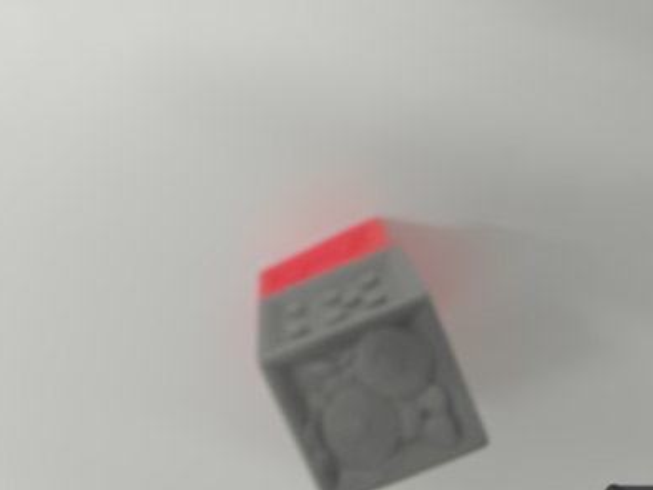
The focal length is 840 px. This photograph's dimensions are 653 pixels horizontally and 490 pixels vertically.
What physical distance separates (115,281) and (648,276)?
22.3cm

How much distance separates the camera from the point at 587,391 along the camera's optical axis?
373 mm

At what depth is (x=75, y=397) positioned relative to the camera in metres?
0.358

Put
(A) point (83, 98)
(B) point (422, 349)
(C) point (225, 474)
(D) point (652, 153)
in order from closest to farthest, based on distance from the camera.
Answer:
(B) point (422, 349) → (A) point (83, 98) → (D) point (652, 153) → (C) point (225, 474)

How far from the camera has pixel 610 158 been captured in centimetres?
34.7

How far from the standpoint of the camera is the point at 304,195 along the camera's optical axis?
342 millimetres

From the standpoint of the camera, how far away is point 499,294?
0.359 meters

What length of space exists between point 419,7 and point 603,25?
0.071 m

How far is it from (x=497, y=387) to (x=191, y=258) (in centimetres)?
14.4

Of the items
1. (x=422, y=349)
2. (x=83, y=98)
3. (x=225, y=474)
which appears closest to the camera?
(x=422, y=349)

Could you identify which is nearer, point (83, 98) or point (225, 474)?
point (83, 98)

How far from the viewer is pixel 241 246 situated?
34.6 centimetres

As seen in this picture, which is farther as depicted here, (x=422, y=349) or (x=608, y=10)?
(x=608, y=10)

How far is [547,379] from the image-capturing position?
1.215 ft

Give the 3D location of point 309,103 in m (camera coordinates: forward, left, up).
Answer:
(0.333, 0.007, 0.055)

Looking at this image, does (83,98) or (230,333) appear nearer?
(83,98)

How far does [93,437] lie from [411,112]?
195 mm

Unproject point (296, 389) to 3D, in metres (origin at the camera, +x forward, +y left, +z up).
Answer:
(0.249, 0.009, -0.043)

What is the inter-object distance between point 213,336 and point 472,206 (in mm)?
121

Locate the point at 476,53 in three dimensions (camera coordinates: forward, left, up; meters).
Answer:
(0.333, -0.057, 0.074)

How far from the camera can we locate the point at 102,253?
34.3 centimetres

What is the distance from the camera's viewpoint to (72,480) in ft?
1.208

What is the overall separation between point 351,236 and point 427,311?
0.096 meters
